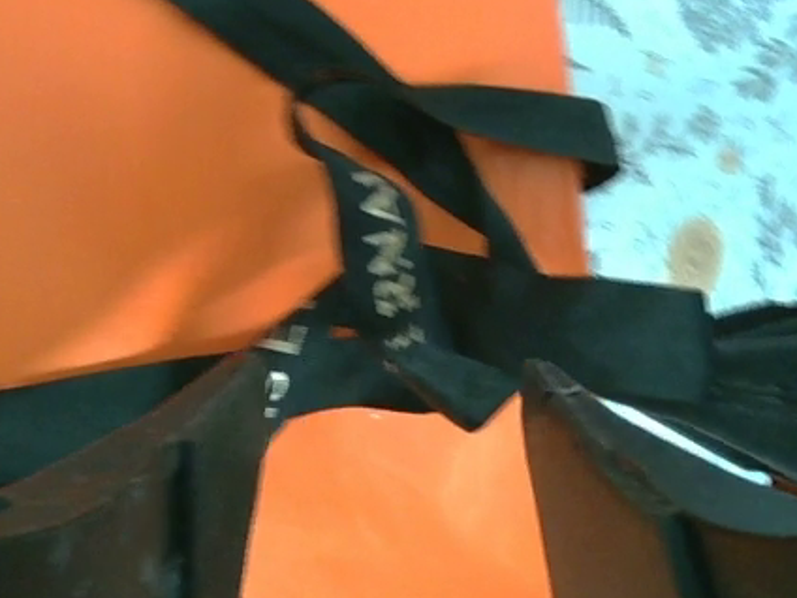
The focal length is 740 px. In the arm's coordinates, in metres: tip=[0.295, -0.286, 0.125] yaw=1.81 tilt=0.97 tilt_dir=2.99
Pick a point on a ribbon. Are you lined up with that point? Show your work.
Ribbon: pixel (384, 249)
Where the gripper would land if it went straight down: (311, 351)
Offset right in the picture ≈ 0.008 m
Offset up in the picture ≈ 0.025 m
Picture right, in the arm's axes = (cos(yaw), sin(yaw)) = (cos(1.81), sin(1.81)) = (-0.237, 0.972)
Picture up, in the arm's axes = (-sin(yaw), cos(yaw)) = (-0.972, -0.237)
Move = offset right × picture right + offset up × picture up = 0.008 × (-0.237, 0.972) + 0.025 × (-0.972, -0.237) = (-0.026, 0.002) m
Target = tip + move = (0.295, -0.286) + (-0.026, 0.002) = (0.269, -0.284) m
Length of the move = √((-0.026)² + 0.002²) = 0.026 m
Lined up (within 0.02 m)? 0.026 ≥ 0.02, so no
